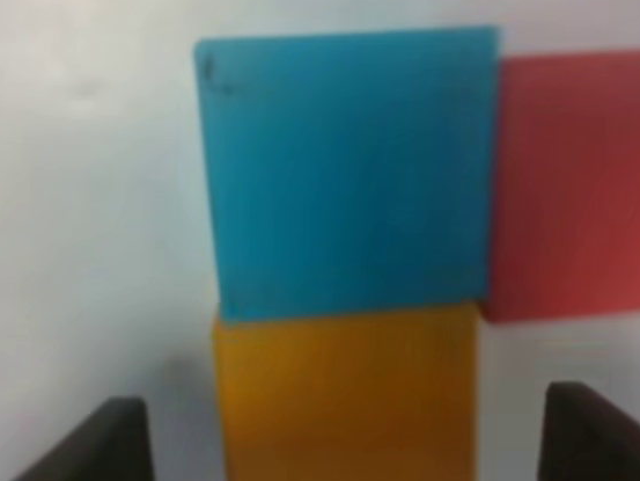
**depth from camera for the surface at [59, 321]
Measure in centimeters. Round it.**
14 centimeters

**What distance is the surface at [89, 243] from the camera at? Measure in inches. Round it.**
5 inches

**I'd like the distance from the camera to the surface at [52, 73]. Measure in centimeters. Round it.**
13 centimeters

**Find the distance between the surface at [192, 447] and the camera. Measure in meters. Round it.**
0.15 meters

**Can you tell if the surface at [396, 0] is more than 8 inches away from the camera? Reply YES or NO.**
NO

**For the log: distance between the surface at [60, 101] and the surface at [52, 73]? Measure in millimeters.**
5 millimeters

